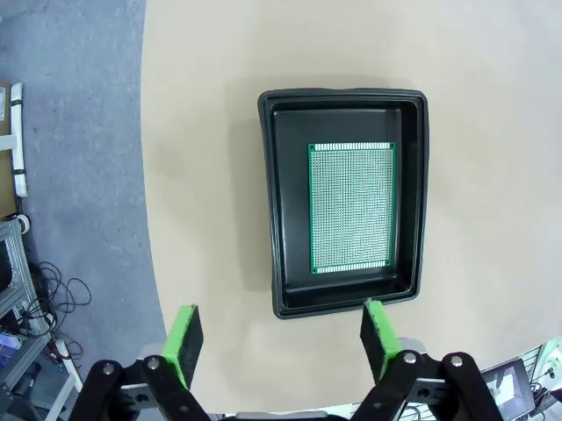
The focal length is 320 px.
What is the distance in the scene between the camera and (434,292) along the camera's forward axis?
32.1 cm

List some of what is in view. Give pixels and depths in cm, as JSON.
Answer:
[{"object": "tray", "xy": [272, 202], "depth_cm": 24.0}]

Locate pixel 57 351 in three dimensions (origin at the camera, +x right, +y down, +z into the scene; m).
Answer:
(-1.146, 0.700, 1.233)

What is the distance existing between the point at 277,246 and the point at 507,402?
0.725m

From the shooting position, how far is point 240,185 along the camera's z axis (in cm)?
26.8

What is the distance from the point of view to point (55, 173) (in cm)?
104.5

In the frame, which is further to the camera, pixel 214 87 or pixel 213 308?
pixel 213 308

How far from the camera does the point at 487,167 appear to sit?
287 millimetres

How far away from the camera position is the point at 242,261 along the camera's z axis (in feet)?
0.942

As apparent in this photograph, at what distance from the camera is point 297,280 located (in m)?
0.296

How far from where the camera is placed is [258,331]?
0.310m

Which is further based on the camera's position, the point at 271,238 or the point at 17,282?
the point at 17,282

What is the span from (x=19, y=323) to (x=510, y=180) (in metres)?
1.632

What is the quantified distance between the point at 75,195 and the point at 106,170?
18.3cm

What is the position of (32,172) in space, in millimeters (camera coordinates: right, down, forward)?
(-1040, -178, 1028)

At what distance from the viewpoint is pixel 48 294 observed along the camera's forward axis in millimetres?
1174

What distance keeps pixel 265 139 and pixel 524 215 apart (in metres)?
0.326

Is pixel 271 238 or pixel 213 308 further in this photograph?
pixel 213 308
